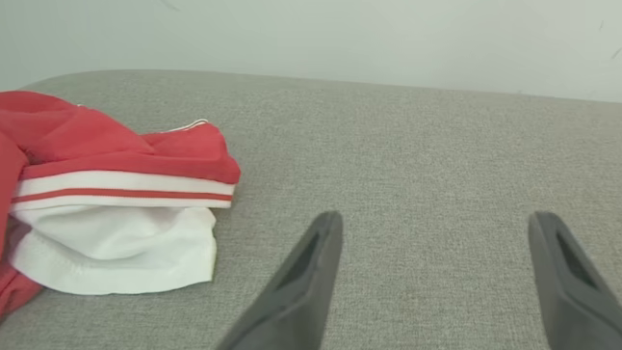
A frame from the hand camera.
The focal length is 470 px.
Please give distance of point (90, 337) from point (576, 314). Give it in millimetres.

224 millimetres

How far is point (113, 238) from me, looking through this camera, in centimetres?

26.1 centimetres

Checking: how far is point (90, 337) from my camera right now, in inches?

9.3 inches

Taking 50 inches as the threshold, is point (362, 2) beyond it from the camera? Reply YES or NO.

NO

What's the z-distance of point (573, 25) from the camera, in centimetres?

52.4 centimetres

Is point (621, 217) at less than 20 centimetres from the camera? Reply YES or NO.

NO

